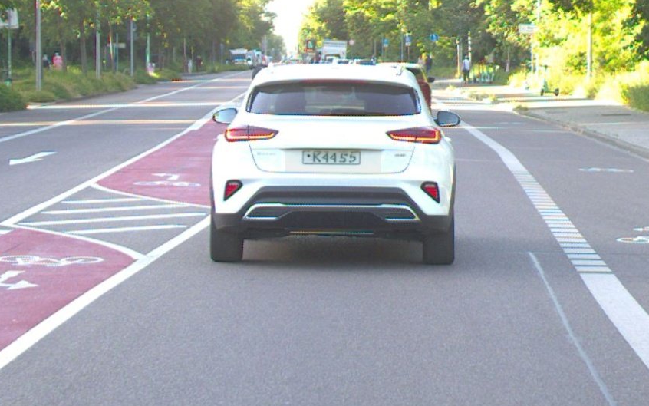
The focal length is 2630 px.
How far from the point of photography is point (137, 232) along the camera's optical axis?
75.8 ft

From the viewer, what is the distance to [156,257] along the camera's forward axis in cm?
2030

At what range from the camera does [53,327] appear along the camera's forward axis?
15.0m

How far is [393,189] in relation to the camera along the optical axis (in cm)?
1819

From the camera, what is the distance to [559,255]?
843 inches

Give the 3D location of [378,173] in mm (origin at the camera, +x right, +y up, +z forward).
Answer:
(376, 204, 18229)

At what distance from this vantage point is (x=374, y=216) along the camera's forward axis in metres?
18.2

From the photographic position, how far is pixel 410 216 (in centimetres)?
1819

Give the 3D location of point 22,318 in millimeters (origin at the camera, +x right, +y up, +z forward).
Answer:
(-1769, -673, 15479)

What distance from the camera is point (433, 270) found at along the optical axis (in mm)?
19545

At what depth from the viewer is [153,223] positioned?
80.2ft
